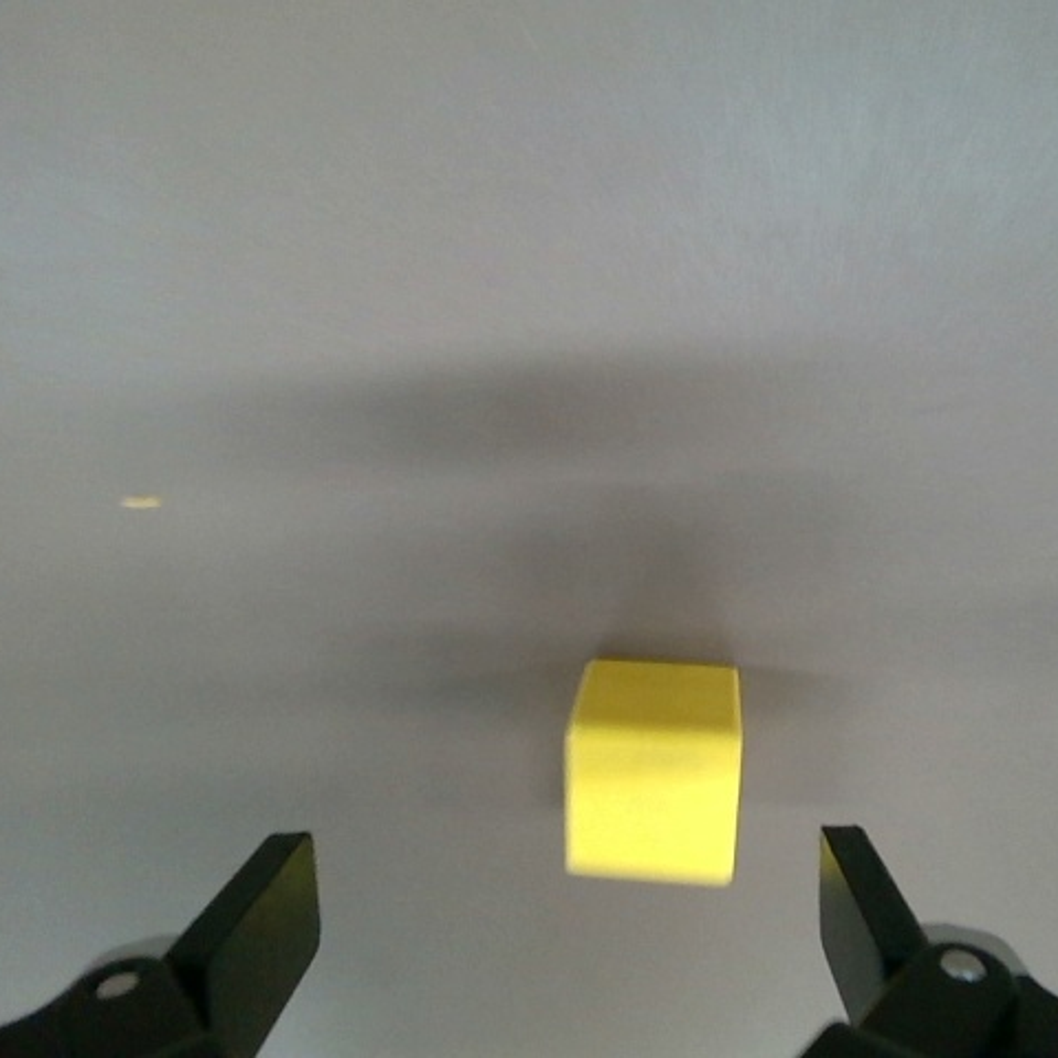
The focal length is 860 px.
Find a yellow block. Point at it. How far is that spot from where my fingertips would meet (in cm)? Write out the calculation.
Where the fingertips would meet: pixel (569, 843), depth ≈ 16.4 cm
Yellow block: pixel (655, 726), depth ≈ 24.1 cm
Ahead = object depth - fingertip depth = 24.1 - 16.4 = 7.7 cm
Right of the fingertips ≈ 1.9 cm
Down from the fingertips ≈ -0.5 cm
Distance = sqrt(ahead^2 + right^2 + down^2) = sqrt(7.7^2 + 1.9^2 + (-0.5)^2) = 7.9 cm
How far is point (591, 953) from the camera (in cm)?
32.4
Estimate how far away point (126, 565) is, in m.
0.294
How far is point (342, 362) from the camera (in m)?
0.264
